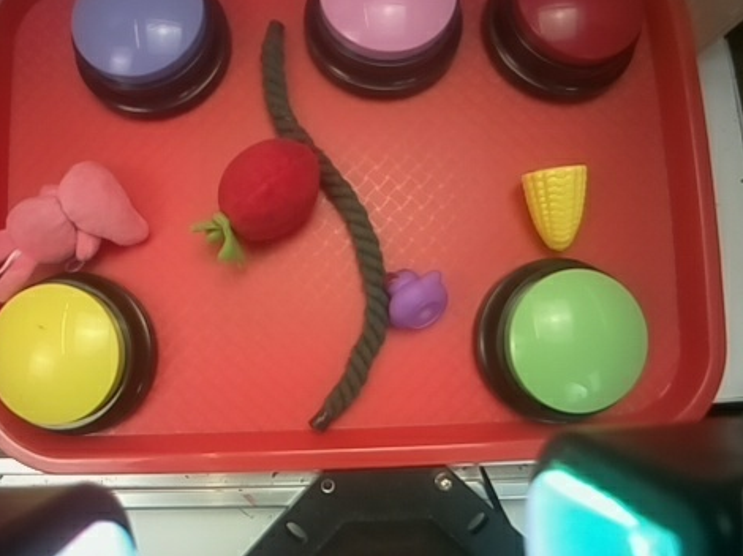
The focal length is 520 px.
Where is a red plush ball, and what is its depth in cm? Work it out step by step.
Position in the image: (272, 190)
Edge pixels: (229, 219), (316, 159)
Size in pixels = sqrt((316 - 229)^2 + (219 - 159)^2) = 106 px
Physical size ≈ 5.6 cm
Distance from the camera = focal length * physical size / size in pixels = 520 * 5.6 / 106 = 27.5 cm
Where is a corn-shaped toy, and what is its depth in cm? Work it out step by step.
Position in the image: (555, 204)
Edge pixels: (554, 168), (554, 250)
Size in pixels = 250 - 168 = 82 px
Physical size ≈ 4.4 cm
Distance from the camera = focal length * physical size / size in pixels = 520 * 4.4 / 82 = 27.9 cm
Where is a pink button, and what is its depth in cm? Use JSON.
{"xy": [388, 0], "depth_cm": 26.7}
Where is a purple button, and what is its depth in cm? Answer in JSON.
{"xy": [143, 18], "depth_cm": 26.5}
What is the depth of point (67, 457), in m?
0.277
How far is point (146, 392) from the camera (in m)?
0.286
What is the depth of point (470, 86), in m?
0.301
